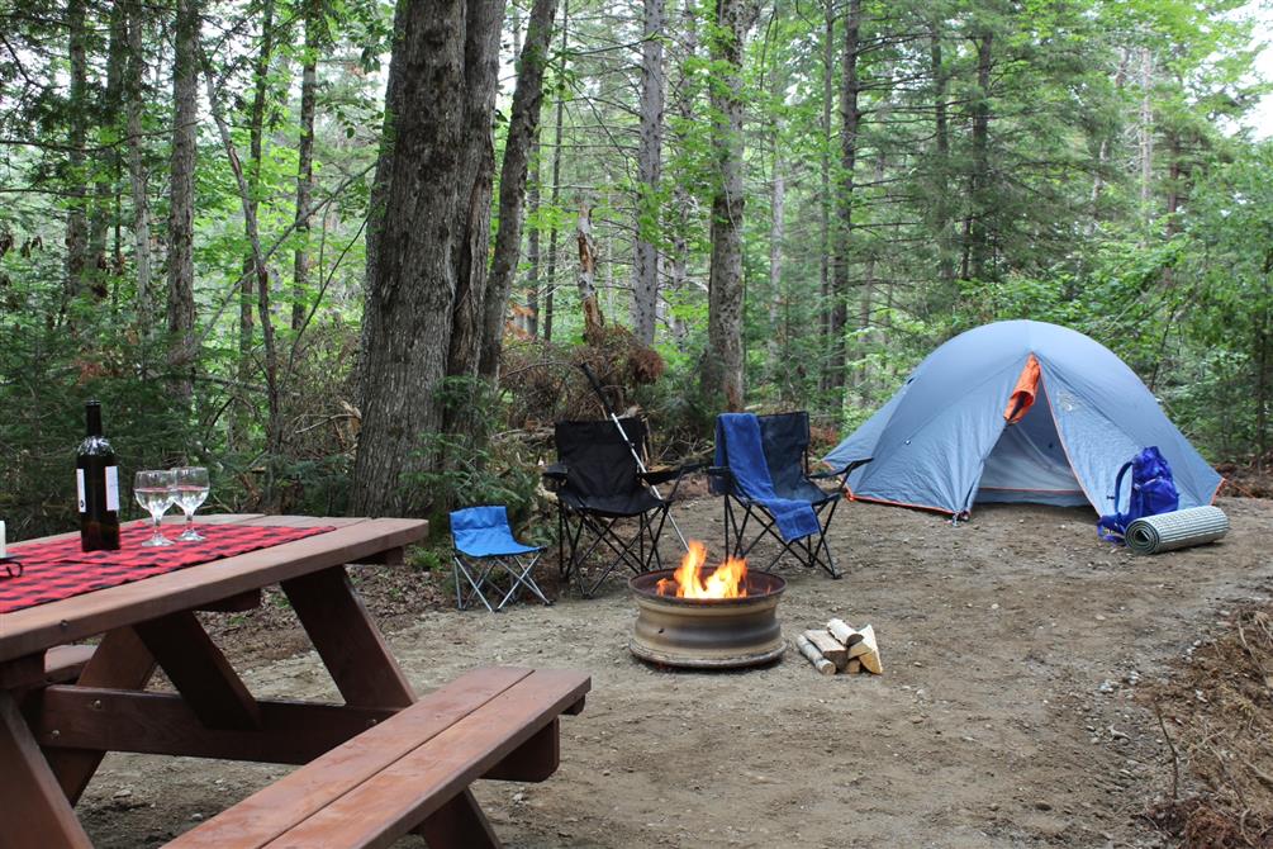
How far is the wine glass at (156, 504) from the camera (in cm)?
229.1
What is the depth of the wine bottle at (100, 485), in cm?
216.6
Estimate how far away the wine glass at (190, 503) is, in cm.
232.2
